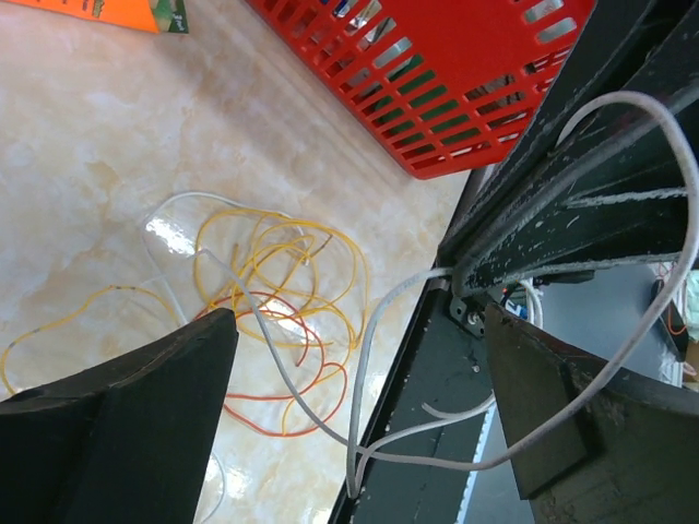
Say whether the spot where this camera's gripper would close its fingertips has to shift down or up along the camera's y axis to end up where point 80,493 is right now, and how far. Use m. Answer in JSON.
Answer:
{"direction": "down", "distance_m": 0.019}

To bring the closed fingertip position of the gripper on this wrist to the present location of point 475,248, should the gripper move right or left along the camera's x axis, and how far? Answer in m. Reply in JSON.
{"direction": "right", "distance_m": 0.031}

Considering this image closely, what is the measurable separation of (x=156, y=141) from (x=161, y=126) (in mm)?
13

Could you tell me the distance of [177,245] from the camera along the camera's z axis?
0.983 ft

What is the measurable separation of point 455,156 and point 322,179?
0.123 meters

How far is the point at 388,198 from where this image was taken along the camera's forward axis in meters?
0.425

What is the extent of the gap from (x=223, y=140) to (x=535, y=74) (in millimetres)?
231

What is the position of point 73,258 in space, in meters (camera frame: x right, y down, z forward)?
(-0.175, -0.003, 0.262)

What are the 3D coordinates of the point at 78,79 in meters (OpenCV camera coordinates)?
(-0.183, -0.122, 0.279)

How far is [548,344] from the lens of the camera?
10.4cm

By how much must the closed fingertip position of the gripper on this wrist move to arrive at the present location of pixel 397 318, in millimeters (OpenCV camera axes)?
(39, 34, 258)

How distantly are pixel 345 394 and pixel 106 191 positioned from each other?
237 millimetres

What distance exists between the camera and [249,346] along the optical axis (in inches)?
12.56

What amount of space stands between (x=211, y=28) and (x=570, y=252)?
1.106 ft

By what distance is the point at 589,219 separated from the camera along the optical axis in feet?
0.383

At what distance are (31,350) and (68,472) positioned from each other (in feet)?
0.752

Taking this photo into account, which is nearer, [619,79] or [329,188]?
[619,79]

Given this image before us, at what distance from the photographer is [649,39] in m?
0.098

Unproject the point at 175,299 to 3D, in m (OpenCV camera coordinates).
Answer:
(-0.124, 0.025, 0.294)

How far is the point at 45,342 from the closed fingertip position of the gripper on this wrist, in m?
0.209

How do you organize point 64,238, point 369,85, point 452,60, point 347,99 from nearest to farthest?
1. point 64,238
2. point 452,60
3. point 369,85
4. point 347,99

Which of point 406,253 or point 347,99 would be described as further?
point 406,253

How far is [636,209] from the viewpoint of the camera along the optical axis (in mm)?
121

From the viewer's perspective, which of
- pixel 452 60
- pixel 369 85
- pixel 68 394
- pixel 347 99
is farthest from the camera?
pixel 347 99

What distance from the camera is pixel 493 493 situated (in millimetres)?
441

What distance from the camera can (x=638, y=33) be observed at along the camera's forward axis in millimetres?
98

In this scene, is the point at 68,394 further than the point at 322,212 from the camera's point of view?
No
